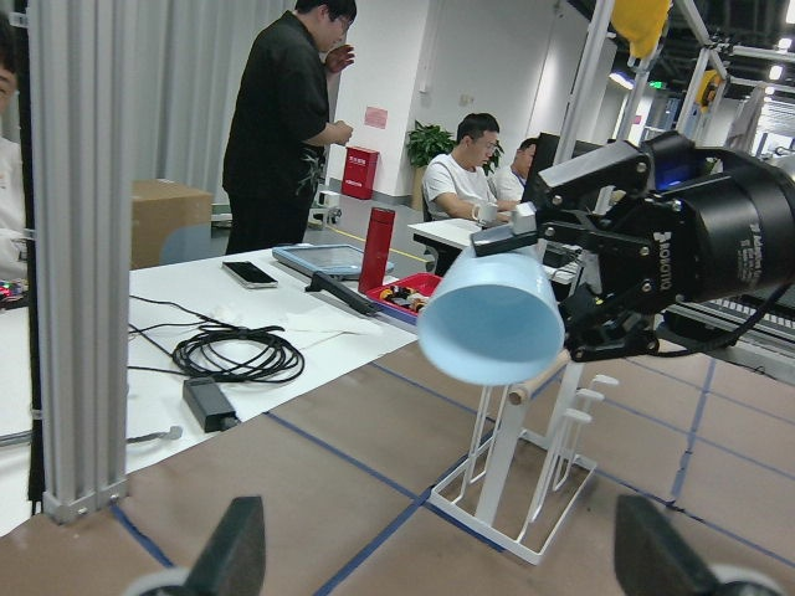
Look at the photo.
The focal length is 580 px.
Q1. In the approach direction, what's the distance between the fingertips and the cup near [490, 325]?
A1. 23.0 centimetres

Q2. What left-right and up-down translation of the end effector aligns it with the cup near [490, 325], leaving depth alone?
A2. 4.6 centimetres right; 1.5 centimetres up

